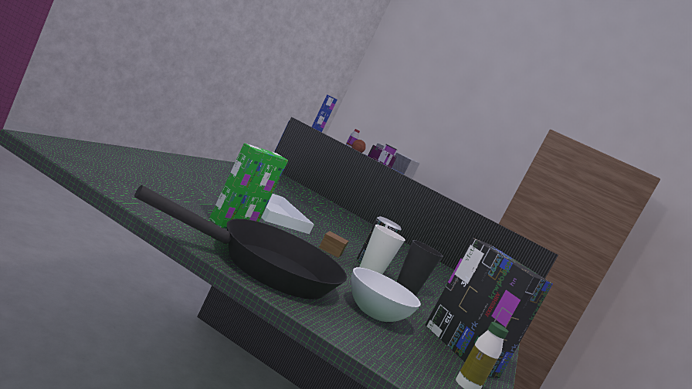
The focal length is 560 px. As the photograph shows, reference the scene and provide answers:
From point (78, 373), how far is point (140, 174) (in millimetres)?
725

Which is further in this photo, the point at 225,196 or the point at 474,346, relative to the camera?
the point at 225,196

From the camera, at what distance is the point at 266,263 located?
2.966 ft

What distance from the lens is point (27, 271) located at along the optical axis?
6.375 ft

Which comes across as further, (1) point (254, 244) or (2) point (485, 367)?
(1) point (254, 244)

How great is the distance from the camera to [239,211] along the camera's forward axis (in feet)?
3.709

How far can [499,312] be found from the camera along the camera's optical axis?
1.008 metres

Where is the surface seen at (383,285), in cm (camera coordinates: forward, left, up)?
(111.5, -7.5, -18.1)

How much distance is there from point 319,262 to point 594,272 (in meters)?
2.005

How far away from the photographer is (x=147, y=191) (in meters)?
0.861

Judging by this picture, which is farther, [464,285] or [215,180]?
[215,180]

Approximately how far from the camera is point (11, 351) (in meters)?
1.523

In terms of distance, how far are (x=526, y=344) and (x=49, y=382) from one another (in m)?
2.122

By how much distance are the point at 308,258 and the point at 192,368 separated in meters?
0.968

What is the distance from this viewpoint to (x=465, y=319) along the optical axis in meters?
1.062

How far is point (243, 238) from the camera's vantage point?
3.501ft

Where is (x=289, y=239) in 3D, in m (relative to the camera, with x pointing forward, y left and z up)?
(1.129, 0.115, -0.091)
